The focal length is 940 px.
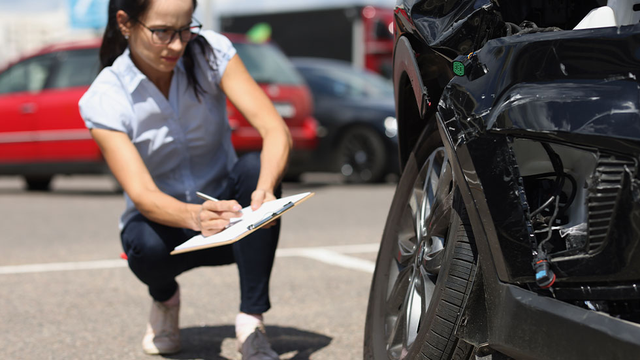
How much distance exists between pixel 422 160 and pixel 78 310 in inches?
91.5

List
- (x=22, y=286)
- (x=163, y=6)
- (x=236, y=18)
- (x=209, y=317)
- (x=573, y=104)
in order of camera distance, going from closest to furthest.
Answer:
(x=573, y=104) → (x=163, y=6) → (x=209, y=317) → (x=22, y=286) → (x=236, y=18)

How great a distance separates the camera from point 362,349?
348 cm

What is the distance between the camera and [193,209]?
2869mm

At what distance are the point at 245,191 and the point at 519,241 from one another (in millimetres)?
1643

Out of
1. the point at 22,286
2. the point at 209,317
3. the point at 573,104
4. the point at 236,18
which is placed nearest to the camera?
the point at 573,104

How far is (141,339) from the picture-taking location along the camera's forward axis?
12.3ft

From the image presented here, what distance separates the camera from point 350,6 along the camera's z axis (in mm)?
18781

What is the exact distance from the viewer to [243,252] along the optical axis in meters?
3.21

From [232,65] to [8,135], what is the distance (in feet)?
26.0

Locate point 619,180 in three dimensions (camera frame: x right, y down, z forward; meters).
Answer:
(0.53, 0.00, 1.65)

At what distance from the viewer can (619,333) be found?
64.7 inches

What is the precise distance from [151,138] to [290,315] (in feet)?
3.93

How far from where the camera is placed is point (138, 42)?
3268mm

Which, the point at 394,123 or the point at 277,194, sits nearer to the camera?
the point at 277,194

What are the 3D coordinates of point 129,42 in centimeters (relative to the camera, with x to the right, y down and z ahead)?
(-68, -49, 335)

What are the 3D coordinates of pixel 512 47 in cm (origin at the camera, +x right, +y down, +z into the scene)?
(38, -26, 184)

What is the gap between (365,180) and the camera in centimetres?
1151

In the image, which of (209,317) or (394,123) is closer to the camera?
(209,317)

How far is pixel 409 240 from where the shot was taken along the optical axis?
266 centimetres

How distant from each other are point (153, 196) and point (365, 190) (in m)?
7.75

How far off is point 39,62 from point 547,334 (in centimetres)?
954
